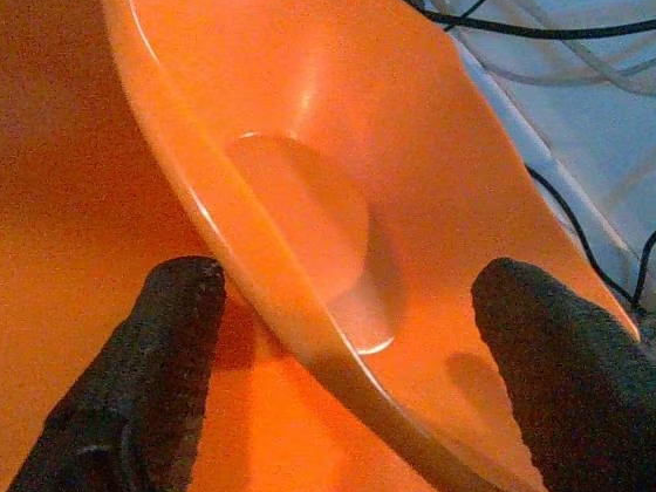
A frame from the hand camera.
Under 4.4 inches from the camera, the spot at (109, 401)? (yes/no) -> yes
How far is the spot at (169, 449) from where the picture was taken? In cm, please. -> Roughly 6.7 centimetres from the viewpoint.
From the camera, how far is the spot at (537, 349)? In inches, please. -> It's roughly 3.2 inches from the lens.
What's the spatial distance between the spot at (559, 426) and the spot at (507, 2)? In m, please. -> It comes to 0.403 metres.
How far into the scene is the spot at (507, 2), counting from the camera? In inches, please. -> Its depth is about 15.4 inches.
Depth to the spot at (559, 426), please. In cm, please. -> Approximately 7.3 centimetres.
